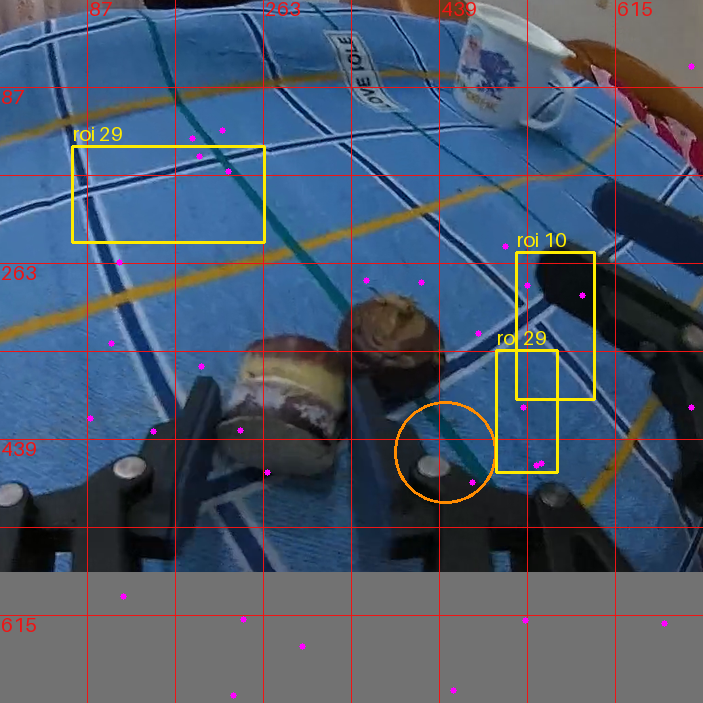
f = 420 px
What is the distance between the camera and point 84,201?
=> 16.9 centimeters
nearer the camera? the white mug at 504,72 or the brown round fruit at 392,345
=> the brown round fruit
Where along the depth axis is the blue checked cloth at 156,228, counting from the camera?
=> 16.8 centimeters
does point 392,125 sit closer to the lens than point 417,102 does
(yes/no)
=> yes
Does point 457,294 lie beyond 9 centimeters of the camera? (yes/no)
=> yes
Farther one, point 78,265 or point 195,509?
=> point 78,265
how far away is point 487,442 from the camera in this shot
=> 13.8 centimeters
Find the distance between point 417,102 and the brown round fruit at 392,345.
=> 27.1 centimeters
